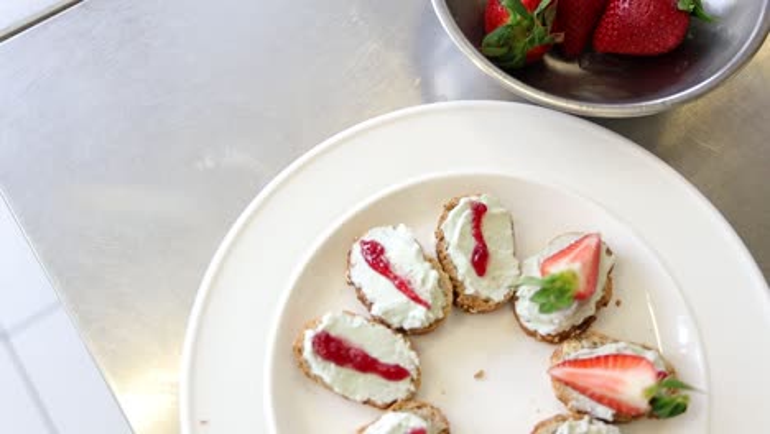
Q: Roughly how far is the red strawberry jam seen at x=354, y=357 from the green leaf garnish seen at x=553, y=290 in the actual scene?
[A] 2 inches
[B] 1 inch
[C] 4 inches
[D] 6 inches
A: [C] 4 inches
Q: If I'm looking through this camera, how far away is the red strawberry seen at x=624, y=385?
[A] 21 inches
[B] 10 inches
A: [A] 21 inches
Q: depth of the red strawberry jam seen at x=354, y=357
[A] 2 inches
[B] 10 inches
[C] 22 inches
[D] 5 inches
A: [C] 22 inches
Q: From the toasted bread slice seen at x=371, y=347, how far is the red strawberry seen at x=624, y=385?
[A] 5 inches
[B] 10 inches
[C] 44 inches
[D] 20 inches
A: [A] 5 inches
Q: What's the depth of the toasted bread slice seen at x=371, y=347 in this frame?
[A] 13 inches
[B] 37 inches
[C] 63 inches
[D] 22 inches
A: [D] 22 inches
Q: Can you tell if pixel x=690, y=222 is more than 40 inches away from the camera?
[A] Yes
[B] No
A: [B] No
